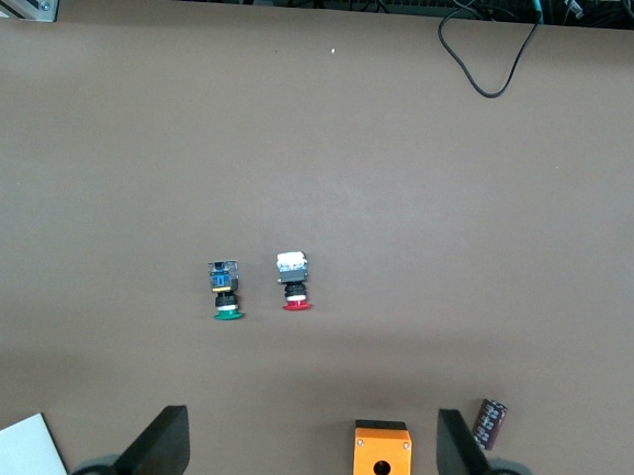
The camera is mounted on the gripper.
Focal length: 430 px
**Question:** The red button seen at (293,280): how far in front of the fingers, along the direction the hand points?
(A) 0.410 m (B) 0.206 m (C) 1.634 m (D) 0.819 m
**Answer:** A

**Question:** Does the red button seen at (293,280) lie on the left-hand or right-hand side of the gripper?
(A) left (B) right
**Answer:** A

